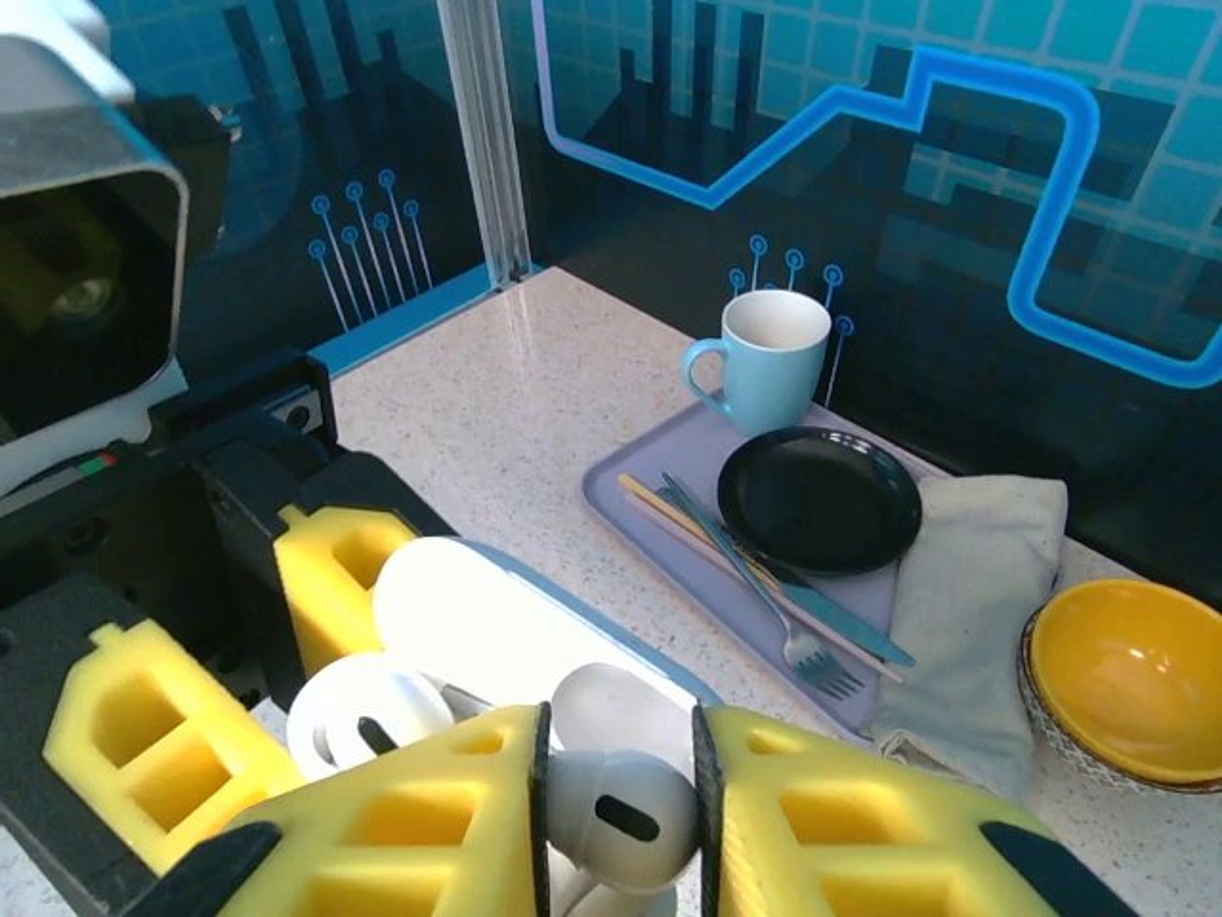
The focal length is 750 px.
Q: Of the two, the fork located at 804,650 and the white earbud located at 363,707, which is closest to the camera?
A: the white earbud
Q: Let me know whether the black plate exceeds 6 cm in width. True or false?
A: true
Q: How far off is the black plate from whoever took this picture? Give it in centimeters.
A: ~56.9 cm
